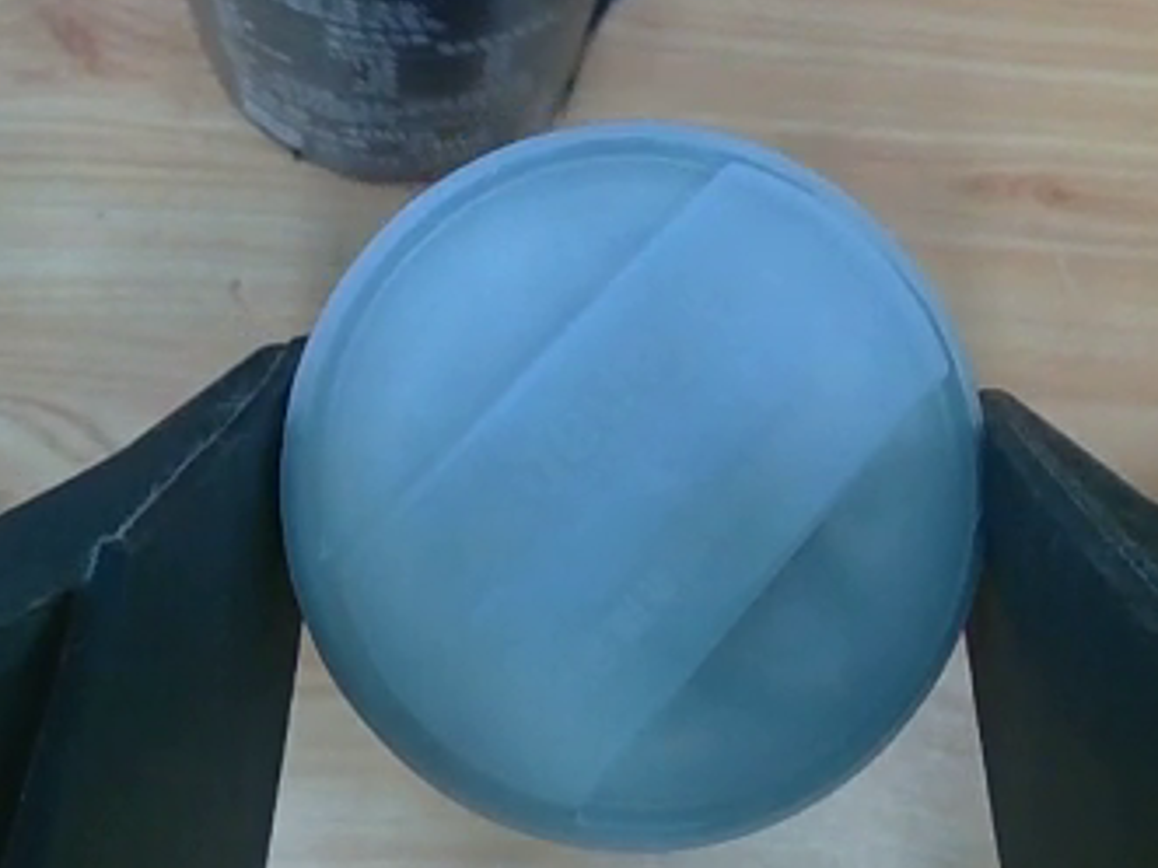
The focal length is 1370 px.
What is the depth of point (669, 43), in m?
0.26
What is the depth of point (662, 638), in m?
0.12
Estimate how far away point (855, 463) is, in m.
0.12
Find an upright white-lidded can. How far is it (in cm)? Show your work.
Position in the image: (631, 540)
Endpoints: (631, 124), (631, 848)
Apparent span = 848 − 124 = 724 px
Real span ≈ 6.5 cm
Depth = focal length × real span / apparent span = 1370 × 6.5 / 724 = 12.3 cm
